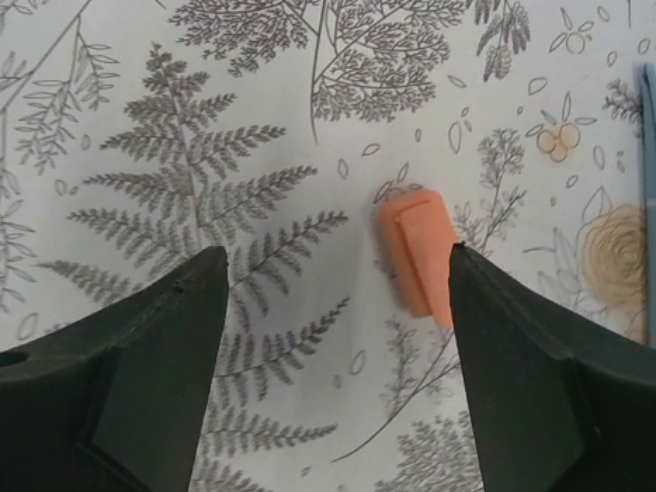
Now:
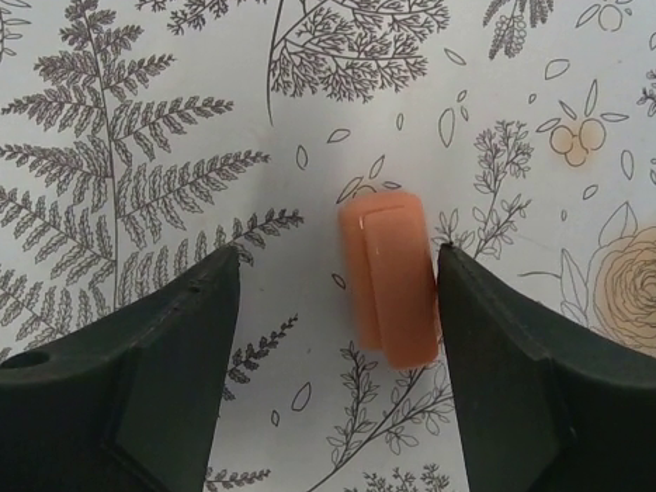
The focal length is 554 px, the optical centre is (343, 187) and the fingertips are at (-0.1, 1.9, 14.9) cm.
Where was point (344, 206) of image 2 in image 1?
[380, 205]
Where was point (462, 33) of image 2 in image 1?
[461, 62]
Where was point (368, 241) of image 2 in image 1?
[401, 232]
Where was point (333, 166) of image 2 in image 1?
[368, 174]
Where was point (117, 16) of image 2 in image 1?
[188, 65]
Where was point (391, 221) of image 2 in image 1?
[418, 215]
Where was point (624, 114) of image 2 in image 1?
[593, 118]
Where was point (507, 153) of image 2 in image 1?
[504, 155]
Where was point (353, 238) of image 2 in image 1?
[389, 231]
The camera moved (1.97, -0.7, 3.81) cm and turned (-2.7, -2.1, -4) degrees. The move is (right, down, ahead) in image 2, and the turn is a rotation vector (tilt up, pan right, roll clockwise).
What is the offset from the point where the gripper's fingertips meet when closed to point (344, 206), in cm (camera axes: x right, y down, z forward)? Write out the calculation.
In image 1: (380, 205)
Lens distortion: small
Corrected for the turn = (380, 205) rotated by (2.7, 2.1, 4) degrees = (400, 182)
Parallax in x = 400 - 344 = 56 px
Pixels from centre = 400 - 343 = 57 px
Depth = (focal length * move right - pixels from centre * move ahead) / parallax = (554 * 1.97 - 57 * 3.81) / 56 = (1091.38 - 217.17) / 56 = 874.21 / 56 = 15.6 cm
Right of the camera = (x - centre x) * depth / focal length = (344 - 343) * 15.6 / 554 = 0.0 cm
Down from the camera = (y - centre y) * depth / focal length = (206 - 187) * 15.6 / 554 = 0.5 cm
From the fingertips = (right, down, depth) - fingertips = (0.0, 0.5, 15.6) - (-0.1, 1.9, 14.9) = (0.1, -1.4, 0.7) cm
Would closing now pinch that exact spot? maybe
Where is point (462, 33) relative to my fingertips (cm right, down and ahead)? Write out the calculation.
In image 1: (461, 62)
Lens distortion: small
Corrected for the turn = (461, 62) rotated by (2.7, 2.1, 4) degrees = (493, 43)
Parallax in x = 493 - 462 = 31 px
Pixels from centre = 493 - 343 = 150 px
Depth = (focal length * move right - pixels from centre * move ahead) / parallax = (554 * 1.97 - 150 * 3.81) / 31 = (1091.38 - 571.5) / 31 = 519.88 / 31 = 16.8 cm
Right of the camera = (x - centre x) * depth / focal length = (462 - 343) * 16.8 / 554 = 3.6 cm
Down from the camera = (y - centre y) * depth / focal length = (33 - 187) * 16.8 / 554 = -4.7 cm
From the fingertips = (right, down, depth) - fingertips = (3.6, -4.7, 16.8) - (-0.1, 1.9, 14.9) = (3.7, -6.6, 1.9) cm
Would closing now pinch that exact spot? no
